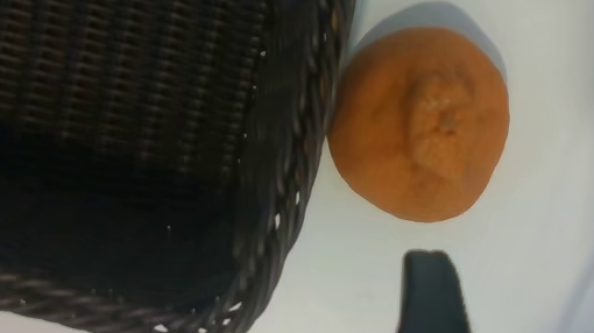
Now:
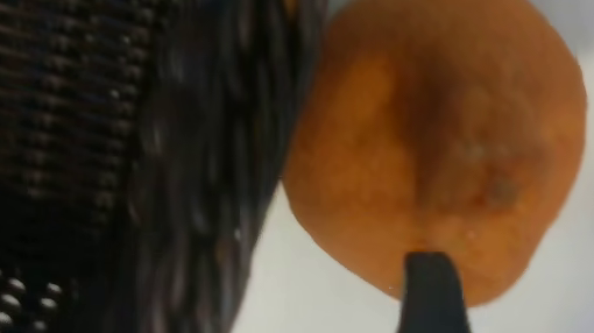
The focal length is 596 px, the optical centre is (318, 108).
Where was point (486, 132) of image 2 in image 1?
[437, 95]
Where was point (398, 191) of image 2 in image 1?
[396, 137]
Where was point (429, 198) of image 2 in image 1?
[411, 135]
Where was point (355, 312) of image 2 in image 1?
[384, 249]
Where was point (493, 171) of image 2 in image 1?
[443, 115]
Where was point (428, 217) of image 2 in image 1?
[412, 145]
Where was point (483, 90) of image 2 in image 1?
[436, 76]
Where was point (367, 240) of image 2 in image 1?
[382, 173]
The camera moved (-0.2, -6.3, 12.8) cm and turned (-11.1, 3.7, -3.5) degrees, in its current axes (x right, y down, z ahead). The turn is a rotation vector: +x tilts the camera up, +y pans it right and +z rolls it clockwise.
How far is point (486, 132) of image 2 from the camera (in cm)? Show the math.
Match in image 1: (437, 95)
Lens distortion: small
Corrected for the turn = (437, 95) rotated by (11.1, -3.7, 3.5) degrees = (404, -15)
Disparity in y = -15 - 132 = -147 px
Pixels from centre = -15 - 108 = -123 px
Depth = (focal length × move down - pixels from centre × move ahead) / disparity = (596 × (-6.3) - (-123) × 12.8) / (-147) = (-3754.8 - (-1574.4)) / (-147) = -2180.4 / (-147) = 14.8 cm
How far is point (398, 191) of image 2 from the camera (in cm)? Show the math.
Match in image 1: (396, 137)
Lens distortion: small
Corrected for the turn = (396, 137) rotated by (11.1, -3.7, 3.5) degrees = (359, 25)
Disparity in y = 25 - 191 = -166 px
Pixels from centre = 25 - 108 = -83 px
Depth = (focal length × move down - pixels from centre × move ahead) / disparity = (596 × (-6.3) - (-83) × 12.8) / (-166) = (-3754.8 - (-1062.4)) / (-166) = -2692.4 / (-166) = 16.2 cm
